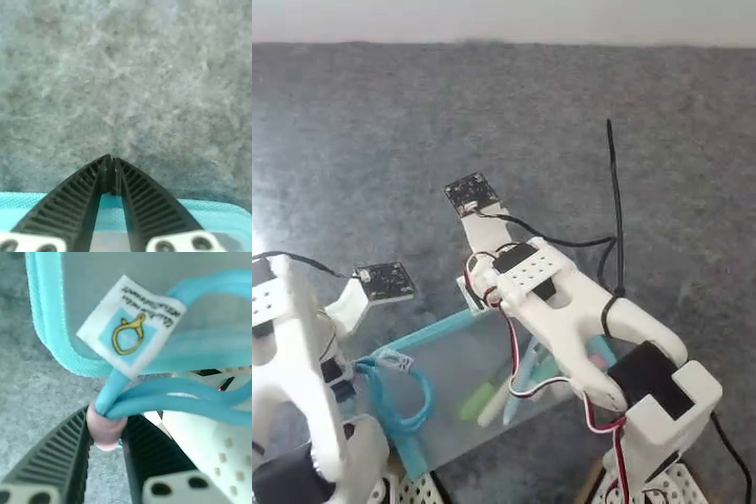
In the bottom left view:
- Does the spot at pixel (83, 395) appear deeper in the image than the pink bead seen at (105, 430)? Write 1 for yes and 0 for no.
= 1
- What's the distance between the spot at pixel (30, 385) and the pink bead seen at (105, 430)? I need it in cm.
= 7.3
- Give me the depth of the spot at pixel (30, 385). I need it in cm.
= 15.0
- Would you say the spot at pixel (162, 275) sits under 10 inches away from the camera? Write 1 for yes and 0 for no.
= 1
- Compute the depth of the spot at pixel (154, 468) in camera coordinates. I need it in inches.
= 3.4
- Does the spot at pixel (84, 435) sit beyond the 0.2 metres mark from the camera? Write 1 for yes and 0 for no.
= 0
